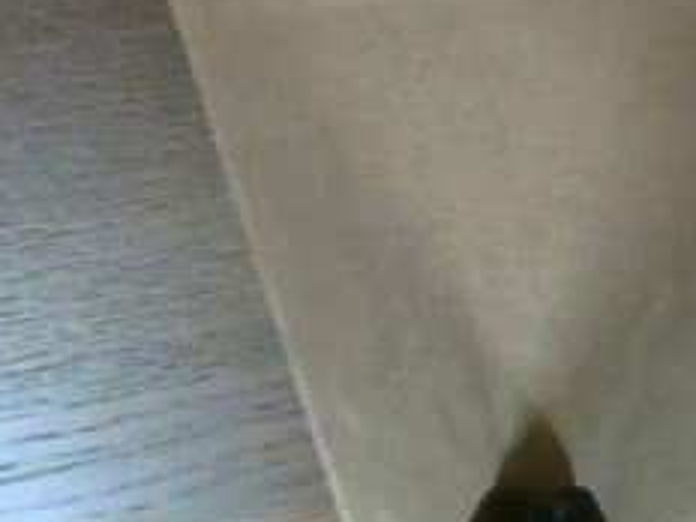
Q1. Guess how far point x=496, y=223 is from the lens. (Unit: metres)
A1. From the lens, point x=496, y=223 is about 0.200 metres away.

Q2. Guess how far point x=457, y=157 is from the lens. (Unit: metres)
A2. From the lens, point x=457, y=157 is about 0.195 metres away.

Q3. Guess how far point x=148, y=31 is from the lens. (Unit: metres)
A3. From the lens, point x=148, y=31 is about 0.190 metres away.

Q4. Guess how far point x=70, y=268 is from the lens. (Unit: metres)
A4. From the lens, point x=70, y=268 is about 0.219 metres away.

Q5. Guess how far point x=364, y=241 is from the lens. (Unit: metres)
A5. From the lens, point x=364, y=241 is about 0.208 metres away.

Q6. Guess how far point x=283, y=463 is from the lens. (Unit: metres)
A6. From the lens, point x=283, y=463 is about 0.243 metres away.

